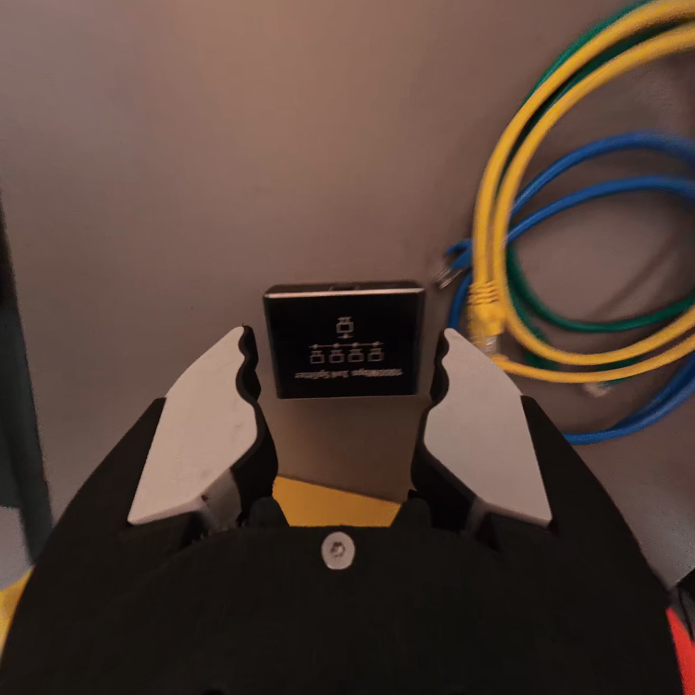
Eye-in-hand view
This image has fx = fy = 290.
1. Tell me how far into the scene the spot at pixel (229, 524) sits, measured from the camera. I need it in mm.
69 mm
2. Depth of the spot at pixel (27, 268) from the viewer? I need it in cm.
16.9 cm
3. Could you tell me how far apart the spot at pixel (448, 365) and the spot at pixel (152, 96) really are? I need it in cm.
18.1 cm
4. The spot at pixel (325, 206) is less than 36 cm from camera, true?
yes
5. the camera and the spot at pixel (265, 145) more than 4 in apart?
yes
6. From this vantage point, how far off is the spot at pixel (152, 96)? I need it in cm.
13.7 cm
